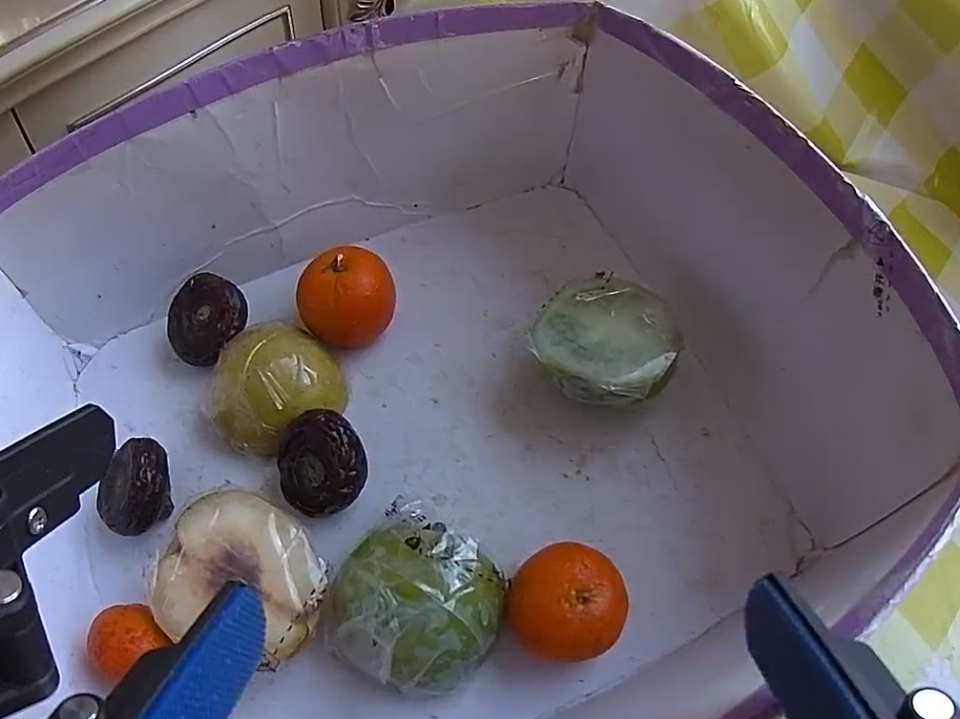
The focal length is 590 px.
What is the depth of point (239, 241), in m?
0.26
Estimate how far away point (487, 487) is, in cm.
23.7
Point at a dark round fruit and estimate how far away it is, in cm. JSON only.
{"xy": [209, 312], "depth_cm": 24.4}
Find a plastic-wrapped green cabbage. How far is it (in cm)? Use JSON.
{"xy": [606, 338], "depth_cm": 23.1}
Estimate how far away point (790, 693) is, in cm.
8.5
